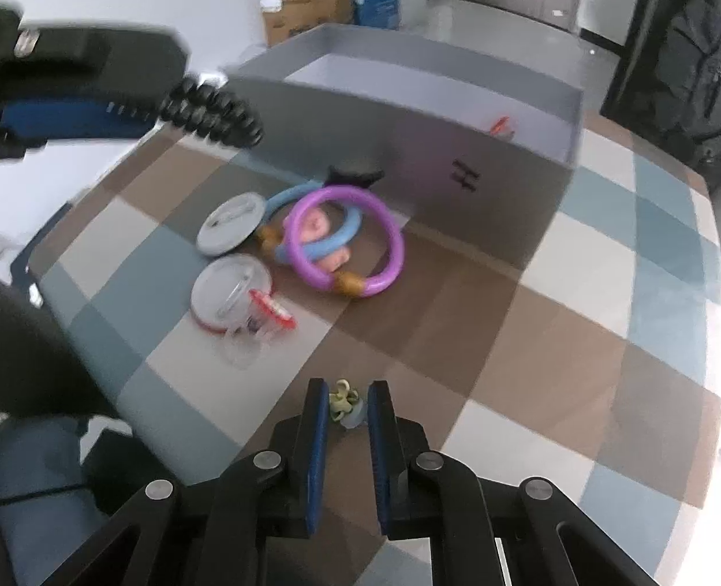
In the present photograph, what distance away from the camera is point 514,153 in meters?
0.12

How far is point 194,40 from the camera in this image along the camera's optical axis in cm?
78.5

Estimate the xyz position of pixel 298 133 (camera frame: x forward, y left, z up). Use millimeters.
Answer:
(172, 32, 84)

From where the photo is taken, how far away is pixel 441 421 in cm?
12.6

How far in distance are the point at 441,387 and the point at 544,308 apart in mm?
63

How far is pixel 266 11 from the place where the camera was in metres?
0.84

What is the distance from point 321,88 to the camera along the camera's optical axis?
0.14 meters

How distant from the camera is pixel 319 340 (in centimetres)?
14.6

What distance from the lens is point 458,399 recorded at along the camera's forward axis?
13.0 cm

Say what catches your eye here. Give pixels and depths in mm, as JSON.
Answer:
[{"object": "small yellow-green charm", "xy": [343, 398], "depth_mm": 125}]

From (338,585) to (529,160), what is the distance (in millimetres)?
168

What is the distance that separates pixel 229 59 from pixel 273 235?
44.85 inches

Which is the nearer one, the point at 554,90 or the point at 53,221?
the point at 554,90

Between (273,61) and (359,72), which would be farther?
(359,72)

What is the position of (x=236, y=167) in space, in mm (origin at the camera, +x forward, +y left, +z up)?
(208, 78, 80)

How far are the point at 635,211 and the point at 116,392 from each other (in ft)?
1.04

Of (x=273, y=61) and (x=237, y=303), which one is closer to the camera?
(x=237, y=303)

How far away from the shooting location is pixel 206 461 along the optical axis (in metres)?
0.12
